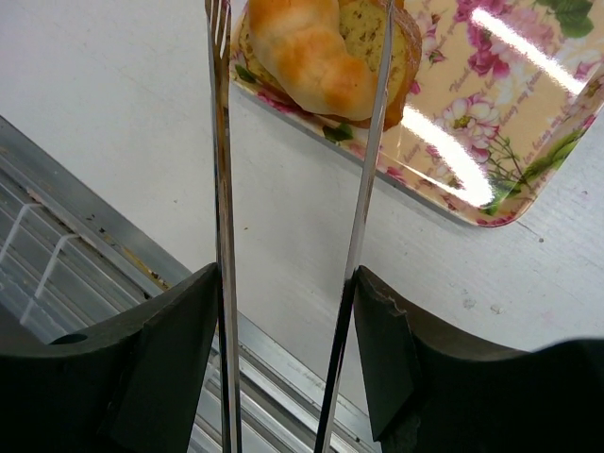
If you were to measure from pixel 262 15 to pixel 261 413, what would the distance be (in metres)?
0.256

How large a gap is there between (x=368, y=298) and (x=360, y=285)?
0.016m

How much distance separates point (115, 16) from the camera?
0.942 feet

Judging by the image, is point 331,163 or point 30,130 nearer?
point 331,163

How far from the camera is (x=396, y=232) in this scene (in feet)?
0.773

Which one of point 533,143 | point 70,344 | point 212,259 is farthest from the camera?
point 212,259

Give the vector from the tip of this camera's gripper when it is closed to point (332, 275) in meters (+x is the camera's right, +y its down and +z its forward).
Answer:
(0.027, 0.012, 0.099)

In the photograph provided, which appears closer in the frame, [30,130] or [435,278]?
[435,278]

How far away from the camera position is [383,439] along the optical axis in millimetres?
95

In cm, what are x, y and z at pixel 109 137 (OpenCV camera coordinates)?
(-15.4, -7.6, 29.3)

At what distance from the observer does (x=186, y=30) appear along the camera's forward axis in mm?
271

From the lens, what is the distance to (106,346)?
67 millimetres

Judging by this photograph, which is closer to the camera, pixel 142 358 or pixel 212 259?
pixel 142 358

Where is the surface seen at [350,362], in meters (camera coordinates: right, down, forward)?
(0.032, 0.088, 0.247)

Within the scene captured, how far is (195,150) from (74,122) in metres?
0.118

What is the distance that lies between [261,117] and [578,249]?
21.2cm

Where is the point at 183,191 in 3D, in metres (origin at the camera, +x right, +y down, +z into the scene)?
(-0.089, -0.031, 0.276)

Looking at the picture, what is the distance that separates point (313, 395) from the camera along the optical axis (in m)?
0.258

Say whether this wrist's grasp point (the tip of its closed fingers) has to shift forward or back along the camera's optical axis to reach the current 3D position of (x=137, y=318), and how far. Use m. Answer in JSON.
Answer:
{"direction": "back", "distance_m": 0.059}

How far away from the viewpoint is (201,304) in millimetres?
122

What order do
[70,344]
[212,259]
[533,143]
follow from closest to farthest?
[70,344], [533,143], [212,259]

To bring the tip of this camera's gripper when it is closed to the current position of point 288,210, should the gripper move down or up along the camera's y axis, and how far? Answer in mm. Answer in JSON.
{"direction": "up", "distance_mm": 31}

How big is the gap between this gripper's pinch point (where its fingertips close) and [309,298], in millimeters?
108

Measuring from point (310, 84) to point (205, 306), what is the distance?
12.5cm

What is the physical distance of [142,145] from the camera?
0.285 metres

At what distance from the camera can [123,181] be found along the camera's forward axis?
291 millimetres

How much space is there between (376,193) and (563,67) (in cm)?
12.5
